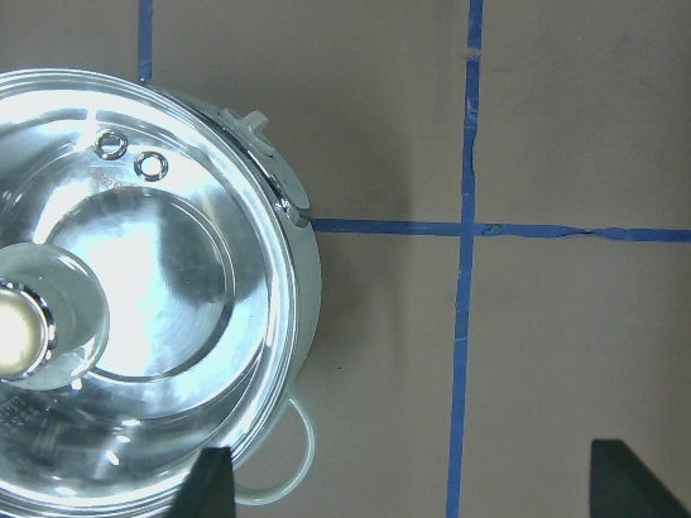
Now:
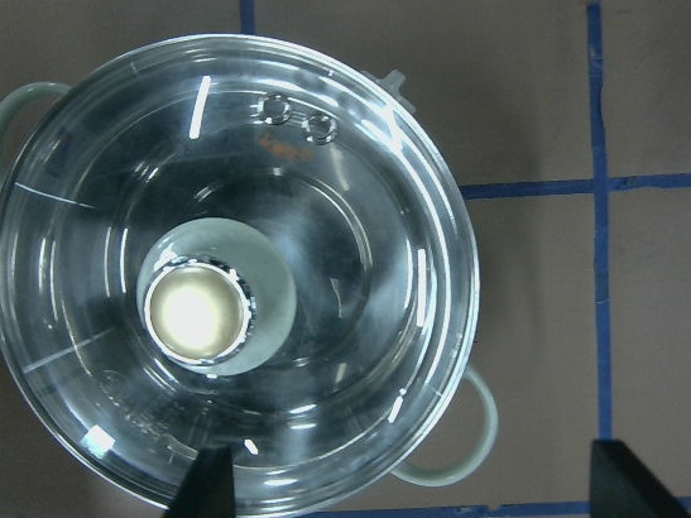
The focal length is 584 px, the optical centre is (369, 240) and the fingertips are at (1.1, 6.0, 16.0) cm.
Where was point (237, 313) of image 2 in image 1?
[39, 337]
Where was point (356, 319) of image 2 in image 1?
[215, 340]
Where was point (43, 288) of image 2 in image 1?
out of view
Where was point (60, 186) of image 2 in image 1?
out of view
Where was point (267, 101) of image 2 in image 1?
[101, 137]
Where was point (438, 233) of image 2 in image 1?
[273, 269]
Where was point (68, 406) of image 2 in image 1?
out of view
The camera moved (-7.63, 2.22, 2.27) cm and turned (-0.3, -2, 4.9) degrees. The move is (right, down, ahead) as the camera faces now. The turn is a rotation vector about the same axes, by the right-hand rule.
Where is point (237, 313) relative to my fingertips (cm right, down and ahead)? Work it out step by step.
Match in image 1: (39, 337)
Lens distortion: small
Corrected for the turn = (39, 337) rotated by (0.3, 2, -4.9) degrees = (75, 359)
Parallax in x = 75 − 237 = -162 px
Pixels from centre = 75 − 369 = -294 px
Depth = (focal length × move right − pixels from centre × move ahead) / parallax = (584 × (-7.63) − (-294) × 2.27) / (-162) = (-4455.92 − (-667.38)) / (-162) = -3788.54 / (-162) = 23.4 cm
Right of the camera = (x − centre x) × depth / focal length = (237 − 369) × 23.4 / 584 = -5.3 cm
Down from the camera = (y − centre y) × depth / focal length = (313 − 240) × 23.4 / 584 = 2.9 cm
Offset = (right, down, depth) − fingertips = (-5.3, 2.9, 23.4) − (1.1, 6.0, 16.0) = (-6.4, -3.1, 7.4) cm
Between the fingers? no
